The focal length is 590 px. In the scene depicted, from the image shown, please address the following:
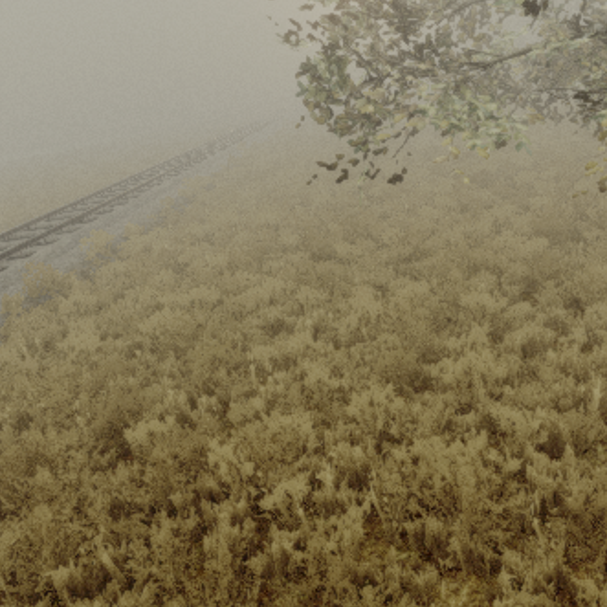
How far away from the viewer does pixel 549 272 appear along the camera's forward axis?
28.1ft

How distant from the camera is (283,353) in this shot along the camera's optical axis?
7.94m

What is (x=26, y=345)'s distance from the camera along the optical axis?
10228 millimetres

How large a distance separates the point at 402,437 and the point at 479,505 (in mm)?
1486

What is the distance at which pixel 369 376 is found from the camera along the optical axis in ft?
23.1

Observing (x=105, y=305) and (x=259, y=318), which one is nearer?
(x=259, y=318)

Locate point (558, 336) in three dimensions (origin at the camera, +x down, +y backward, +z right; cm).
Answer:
(40, -762, 336)

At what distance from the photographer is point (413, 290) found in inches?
352

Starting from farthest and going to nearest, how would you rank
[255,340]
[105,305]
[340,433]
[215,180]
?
[215,180]
[105,305]
[255,340]
[340,433]

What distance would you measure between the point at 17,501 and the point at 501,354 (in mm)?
4868

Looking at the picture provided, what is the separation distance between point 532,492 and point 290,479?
2.07 metres

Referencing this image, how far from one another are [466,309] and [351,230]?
4310 millimetres

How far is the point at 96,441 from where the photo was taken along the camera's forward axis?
712cm

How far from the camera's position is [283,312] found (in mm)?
9444

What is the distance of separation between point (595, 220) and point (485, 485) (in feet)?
22.7

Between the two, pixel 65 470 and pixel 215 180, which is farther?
pixel 215 180

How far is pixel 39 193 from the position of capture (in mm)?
26978

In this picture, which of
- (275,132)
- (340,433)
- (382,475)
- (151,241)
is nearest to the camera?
(382,475)

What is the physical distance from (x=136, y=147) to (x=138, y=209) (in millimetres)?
29891

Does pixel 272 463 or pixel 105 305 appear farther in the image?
pixel 105 305

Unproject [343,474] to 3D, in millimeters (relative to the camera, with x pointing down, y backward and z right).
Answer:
(1522, -5703, 396)

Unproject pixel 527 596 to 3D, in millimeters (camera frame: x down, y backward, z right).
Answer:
(1853, -4029, 1461)

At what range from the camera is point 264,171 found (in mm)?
22859
